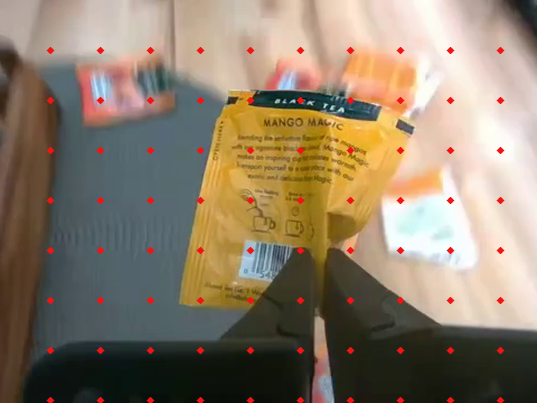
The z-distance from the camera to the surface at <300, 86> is 13 inches.
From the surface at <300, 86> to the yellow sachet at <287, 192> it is 10 inches.
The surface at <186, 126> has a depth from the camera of 12 inches.
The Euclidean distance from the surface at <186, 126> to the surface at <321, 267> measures 10 inches.
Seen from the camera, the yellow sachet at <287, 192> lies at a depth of 4 inches.
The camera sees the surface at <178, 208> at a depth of 11 inches.
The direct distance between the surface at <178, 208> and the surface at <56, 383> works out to 10 inches.
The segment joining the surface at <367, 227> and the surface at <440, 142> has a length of 5 inches.
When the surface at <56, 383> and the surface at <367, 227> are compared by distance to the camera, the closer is the surface at <56, 383>.
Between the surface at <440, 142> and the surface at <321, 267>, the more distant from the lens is the surface at <440, 142>.
